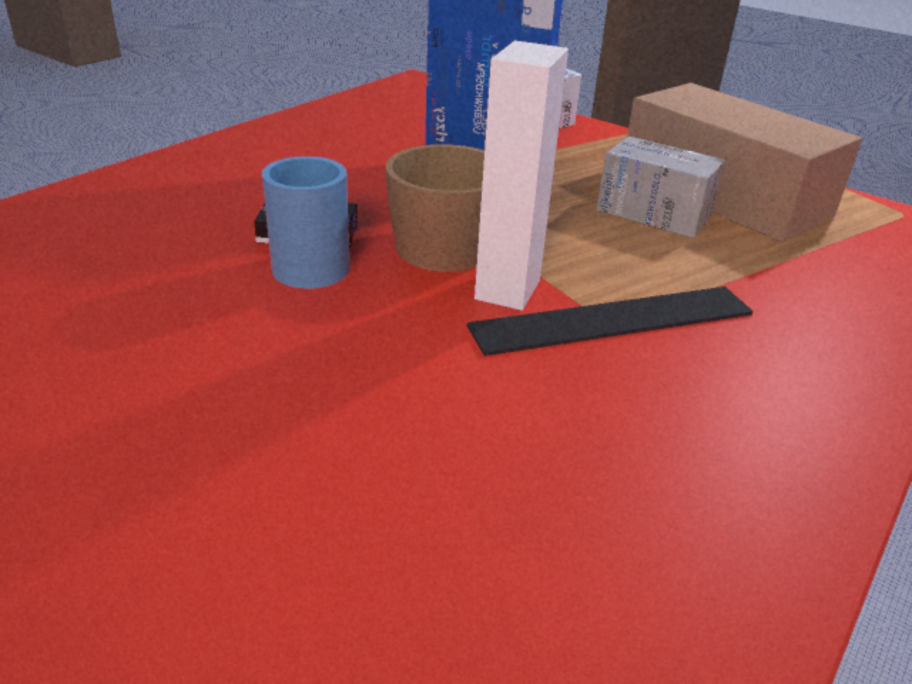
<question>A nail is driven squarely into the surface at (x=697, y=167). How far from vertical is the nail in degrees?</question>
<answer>1</answer>
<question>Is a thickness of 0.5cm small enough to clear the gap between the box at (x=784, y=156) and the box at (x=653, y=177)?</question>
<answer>Yep</answer>
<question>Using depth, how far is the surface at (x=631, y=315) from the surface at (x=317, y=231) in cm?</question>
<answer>20.2</answer>
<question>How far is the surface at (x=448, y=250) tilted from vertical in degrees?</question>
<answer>8</answer>
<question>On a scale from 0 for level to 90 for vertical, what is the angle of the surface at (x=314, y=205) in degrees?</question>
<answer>90</answer>
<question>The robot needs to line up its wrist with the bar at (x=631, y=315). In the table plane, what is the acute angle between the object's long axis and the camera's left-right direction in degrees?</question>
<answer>18</answer>
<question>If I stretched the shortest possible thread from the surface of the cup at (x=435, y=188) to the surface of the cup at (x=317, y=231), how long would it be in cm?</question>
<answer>2.9</answer>
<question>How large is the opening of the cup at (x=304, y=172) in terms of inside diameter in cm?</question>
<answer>4.3</answer>
